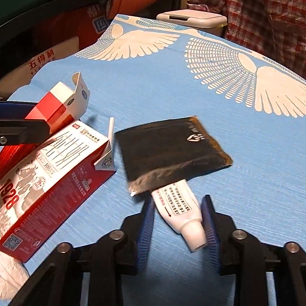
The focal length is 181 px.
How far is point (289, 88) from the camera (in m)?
0.25
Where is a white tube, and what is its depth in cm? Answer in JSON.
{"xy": [180, 209], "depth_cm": 11.7}
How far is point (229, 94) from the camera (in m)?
0.22
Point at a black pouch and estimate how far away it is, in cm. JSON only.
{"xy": [172, 150], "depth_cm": 15.0}
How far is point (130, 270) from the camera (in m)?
0.07
